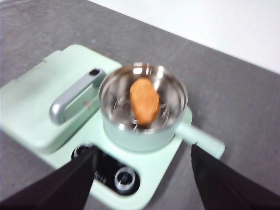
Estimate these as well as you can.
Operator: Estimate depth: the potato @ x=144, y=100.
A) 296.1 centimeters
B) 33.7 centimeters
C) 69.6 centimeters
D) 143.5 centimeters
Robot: B) 33.7 centimeters
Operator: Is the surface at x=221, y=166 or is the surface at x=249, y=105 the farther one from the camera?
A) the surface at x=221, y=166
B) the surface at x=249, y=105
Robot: B) the surface at x=249, y=105
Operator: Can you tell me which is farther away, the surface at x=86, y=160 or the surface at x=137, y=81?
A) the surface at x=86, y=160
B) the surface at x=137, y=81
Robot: B) the surface at x=137, y=81
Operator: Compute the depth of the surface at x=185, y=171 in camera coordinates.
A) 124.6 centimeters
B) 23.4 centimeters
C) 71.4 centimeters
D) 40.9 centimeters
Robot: D) 40.9 centimeters
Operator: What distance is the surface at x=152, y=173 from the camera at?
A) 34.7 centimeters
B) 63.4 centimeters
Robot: A) 34.7 centimeters
